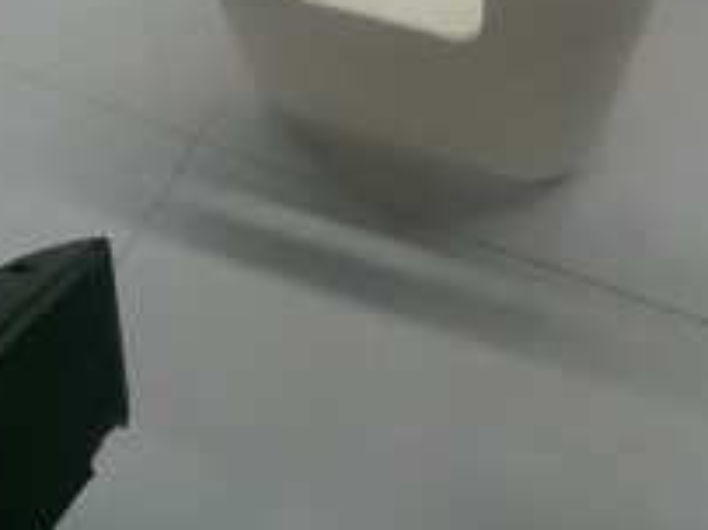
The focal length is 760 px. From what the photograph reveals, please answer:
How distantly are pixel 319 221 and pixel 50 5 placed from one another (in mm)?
109

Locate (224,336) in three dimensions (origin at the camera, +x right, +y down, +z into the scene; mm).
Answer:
(-29, 16, 175)

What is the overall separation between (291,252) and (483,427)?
0.06 m

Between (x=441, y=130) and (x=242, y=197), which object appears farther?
(x=242, y=197)

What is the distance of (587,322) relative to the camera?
6.61 inches

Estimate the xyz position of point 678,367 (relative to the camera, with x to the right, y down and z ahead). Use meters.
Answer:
(0.071, 0.022, 0.162)

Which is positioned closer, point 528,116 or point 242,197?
point 528,116

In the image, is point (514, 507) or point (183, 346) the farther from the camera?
point (183, 346)

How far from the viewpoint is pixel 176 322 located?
17.8 cm

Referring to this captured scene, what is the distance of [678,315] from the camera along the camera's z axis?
0.546 ft

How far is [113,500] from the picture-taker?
0.16 metres

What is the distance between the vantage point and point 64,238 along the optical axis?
0.19m

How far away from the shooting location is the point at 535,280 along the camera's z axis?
0.17 m

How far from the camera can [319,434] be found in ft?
0.54

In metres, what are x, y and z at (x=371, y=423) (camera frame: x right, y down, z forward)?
(0.004, 0.034, 0.164)

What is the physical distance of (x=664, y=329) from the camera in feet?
0.54

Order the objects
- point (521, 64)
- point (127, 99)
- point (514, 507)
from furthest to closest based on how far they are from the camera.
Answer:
1. point (127, 99)
2. point (514, 507)
3. point (521, 64)

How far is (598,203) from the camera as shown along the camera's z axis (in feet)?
0.59

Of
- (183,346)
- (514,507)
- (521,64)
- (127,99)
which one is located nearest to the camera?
(521,64)

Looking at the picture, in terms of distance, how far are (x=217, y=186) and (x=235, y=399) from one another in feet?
0.18

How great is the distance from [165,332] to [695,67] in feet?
0.49

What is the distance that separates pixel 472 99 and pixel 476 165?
0.093 feet

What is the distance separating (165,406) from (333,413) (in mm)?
37
